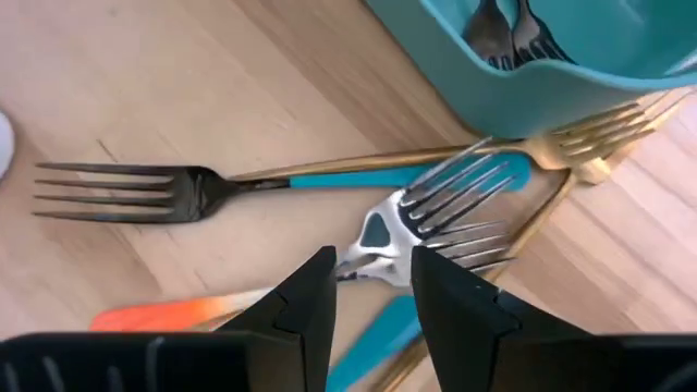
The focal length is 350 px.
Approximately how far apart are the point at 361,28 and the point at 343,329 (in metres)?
0.145

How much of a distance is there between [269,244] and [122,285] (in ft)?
0.207

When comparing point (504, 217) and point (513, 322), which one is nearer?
point (513, 322)

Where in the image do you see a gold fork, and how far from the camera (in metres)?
(589,137), 0.167 metres

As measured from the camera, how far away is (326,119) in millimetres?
168

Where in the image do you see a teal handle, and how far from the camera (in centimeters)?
(349, 179), 15.9 centimeters

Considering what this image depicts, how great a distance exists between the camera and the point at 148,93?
0.542 ft

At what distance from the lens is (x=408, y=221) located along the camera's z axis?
6.20 inches

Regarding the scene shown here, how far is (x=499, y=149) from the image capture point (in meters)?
0.167

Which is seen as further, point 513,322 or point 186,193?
point 186,193

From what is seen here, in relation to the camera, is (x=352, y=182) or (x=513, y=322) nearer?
(x=513, y=322)

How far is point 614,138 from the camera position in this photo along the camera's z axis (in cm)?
16.9

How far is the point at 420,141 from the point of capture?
0.169 m

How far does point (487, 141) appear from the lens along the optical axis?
16.8cm

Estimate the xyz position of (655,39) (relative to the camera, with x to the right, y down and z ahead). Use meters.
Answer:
(0.149, -0.077, 0.170)

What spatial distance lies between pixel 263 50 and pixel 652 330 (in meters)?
0.223

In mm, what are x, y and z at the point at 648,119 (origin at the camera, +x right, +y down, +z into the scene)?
(147, -39, 171)

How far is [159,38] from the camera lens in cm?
17.1

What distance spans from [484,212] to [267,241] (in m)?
0.098
